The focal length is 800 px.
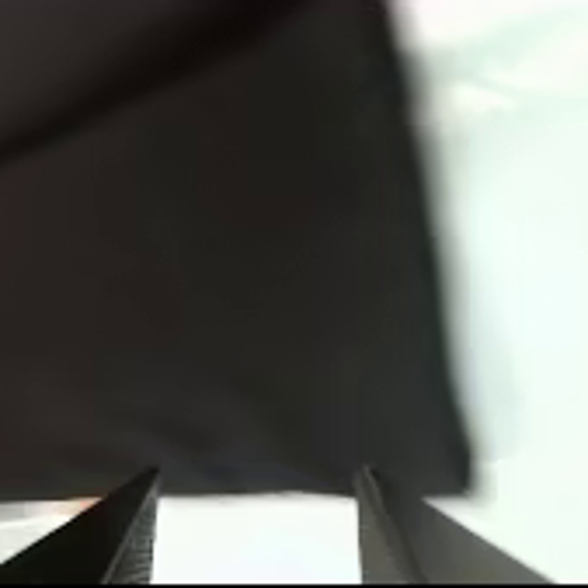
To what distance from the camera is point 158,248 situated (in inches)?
13.00

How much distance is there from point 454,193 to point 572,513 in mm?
110

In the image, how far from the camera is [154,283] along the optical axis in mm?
337

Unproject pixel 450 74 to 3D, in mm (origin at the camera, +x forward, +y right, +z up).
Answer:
(245, 47, 65)

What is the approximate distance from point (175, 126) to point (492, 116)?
4.90 inches

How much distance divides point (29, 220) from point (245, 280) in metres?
0.126

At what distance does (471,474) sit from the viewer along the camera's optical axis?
27.8cm

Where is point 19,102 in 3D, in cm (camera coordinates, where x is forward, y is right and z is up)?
(35.4, -12.2, 8.5)

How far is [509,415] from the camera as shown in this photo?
0.263 metres

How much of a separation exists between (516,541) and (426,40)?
168mm

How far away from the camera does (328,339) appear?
0.295m

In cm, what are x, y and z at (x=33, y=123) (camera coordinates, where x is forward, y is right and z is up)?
(35.3, -11.6, 7.6)

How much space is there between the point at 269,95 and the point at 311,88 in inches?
0.69

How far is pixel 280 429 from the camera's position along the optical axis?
0.320 m

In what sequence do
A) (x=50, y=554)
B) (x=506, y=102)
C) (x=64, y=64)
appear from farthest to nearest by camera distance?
(x=64, y=64), (x=506, y=102), (x=50, y=554)

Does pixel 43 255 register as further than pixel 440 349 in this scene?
Yes

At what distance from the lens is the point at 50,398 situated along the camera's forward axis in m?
0.402

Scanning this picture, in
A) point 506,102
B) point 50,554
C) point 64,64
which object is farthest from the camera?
point 64,64

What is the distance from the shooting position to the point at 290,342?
305 mm

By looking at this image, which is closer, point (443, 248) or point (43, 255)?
point (443, 248)

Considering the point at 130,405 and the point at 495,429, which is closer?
the point at 495,429

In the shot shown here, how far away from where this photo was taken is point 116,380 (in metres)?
0.369

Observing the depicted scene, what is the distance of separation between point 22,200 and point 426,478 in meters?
0.223
